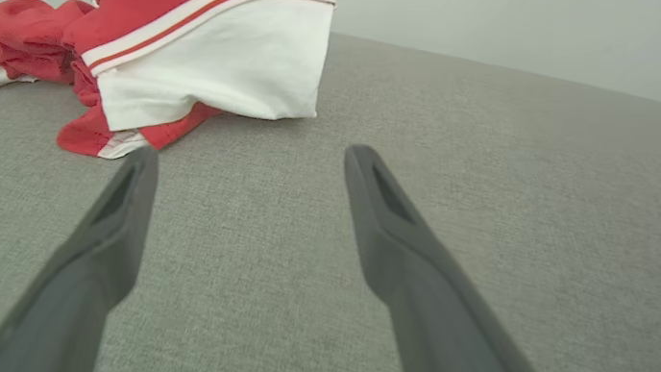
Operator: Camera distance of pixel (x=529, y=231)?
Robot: Approx. 28.5 centimetres.
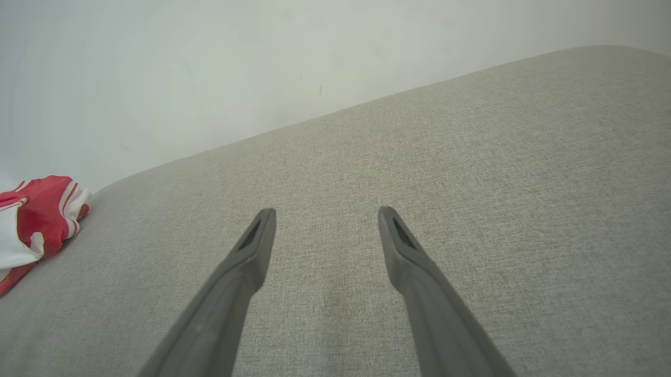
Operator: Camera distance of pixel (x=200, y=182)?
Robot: Approx. 35.4 centimetres.
